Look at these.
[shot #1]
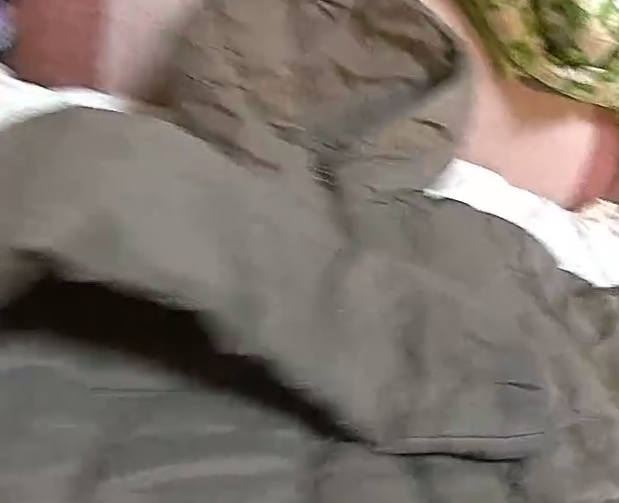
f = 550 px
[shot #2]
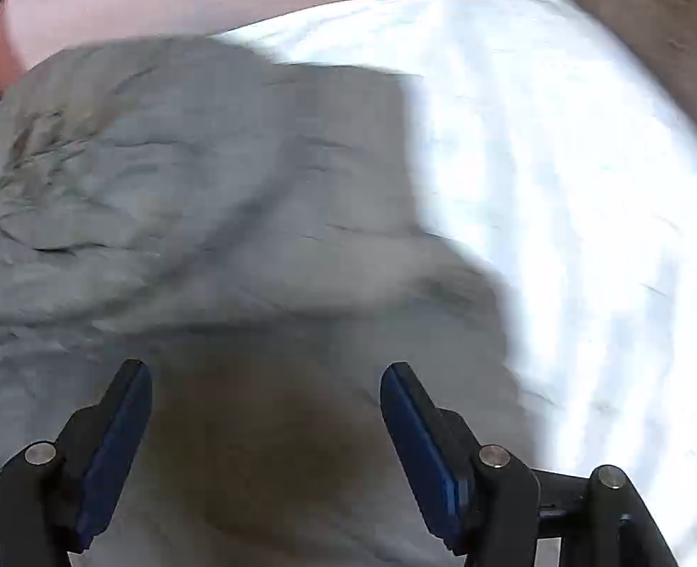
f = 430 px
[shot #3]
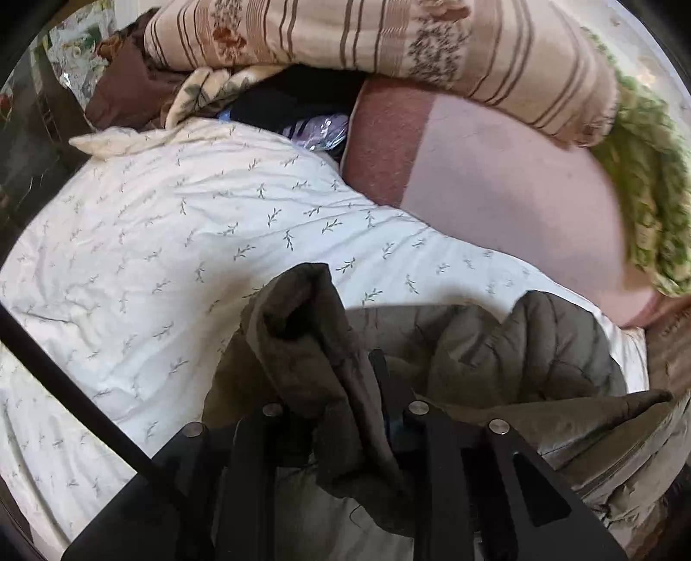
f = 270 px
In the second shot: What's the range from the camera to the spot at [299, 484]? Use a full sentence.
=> Relative to the camera, the spot at [299, 484] sits at a depth of 8.3 in.
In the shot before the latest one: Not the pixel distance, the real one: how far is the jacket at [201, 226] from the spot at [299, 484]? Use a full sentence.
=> From the jacket at [201, 226] to the spot at [299, 484] it is 5.8 in.
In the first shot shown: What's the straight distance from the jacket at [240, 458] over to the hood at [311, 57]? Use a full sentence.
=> The 3D distance between the jacket at [240, 458] and the hood at [311, 57] comes to 16.3 in.
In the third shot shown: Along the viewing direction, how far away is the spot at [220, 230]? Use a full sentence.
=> The camera sees the spot at [220, 230] at a depth of 11.3 in.
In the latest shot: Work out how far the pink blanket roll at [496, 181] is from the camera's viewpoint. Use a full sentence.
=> The camera's distance to the pink blanket roll at [496, 181] comes out to 11.9 in.
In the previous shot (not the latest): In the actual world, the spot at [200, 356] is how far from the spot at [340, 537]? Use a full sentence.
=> The spot at [340, 537] lies at a distance from the spot at [200, 356] of about 5.4 in.
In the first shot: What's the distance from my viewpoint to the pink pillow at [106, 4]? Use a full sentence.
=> Looking through the camera, the pink pillow at [106, 4] is about 19.7 in away.
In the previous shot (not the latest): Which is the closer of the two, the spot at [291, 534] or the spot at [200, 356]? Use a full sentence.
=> Checking the spot at [291, 534] against the spot at [200, 356], the one with less depth is the spot at [291, 534].
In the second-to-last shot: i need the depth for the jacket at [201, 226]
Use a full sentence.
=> Measured from the camera, the jacket at [201, 226] is 8.7 in away.
